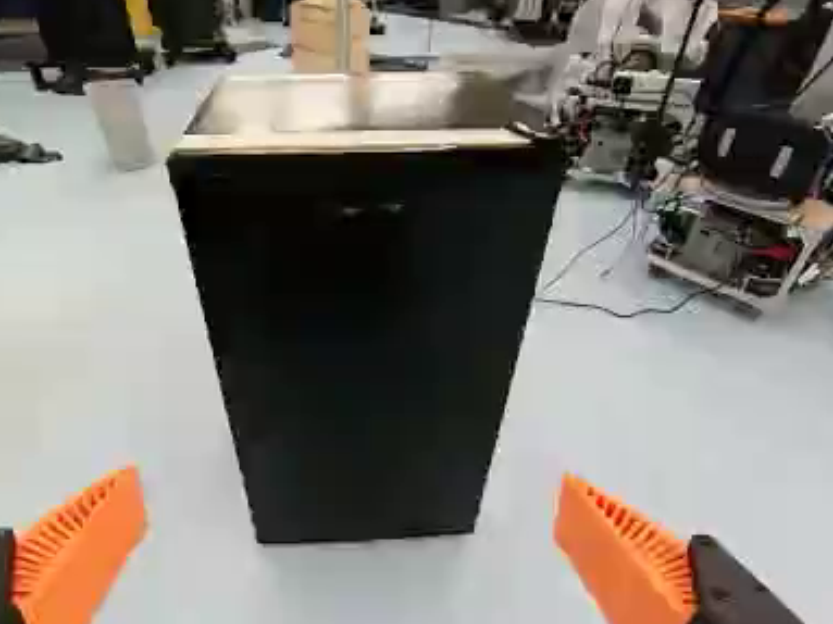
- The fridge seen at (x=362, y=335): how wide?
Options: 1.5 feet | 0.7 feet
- 1.5 feet
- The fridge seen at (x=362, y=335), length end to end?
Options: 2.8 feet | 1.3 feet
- 2.8 feet
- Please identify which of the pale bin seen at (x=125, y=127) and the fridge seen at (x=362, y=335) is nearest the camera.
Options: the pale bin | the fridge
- the fridge
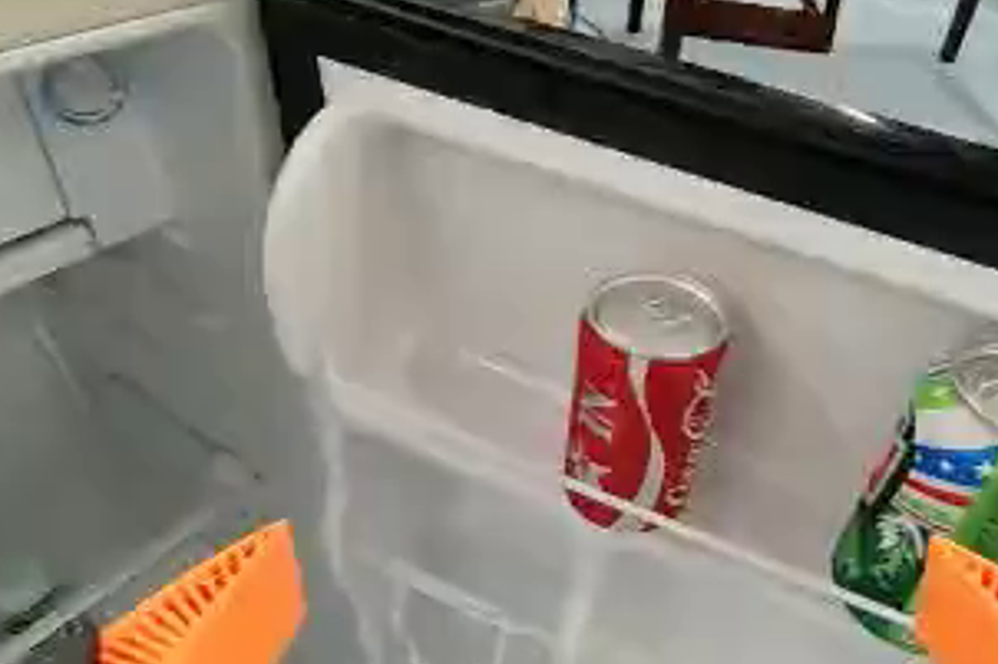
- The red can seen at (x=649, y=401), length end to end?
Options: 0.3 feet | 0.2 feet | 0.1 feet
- 0.3 feet
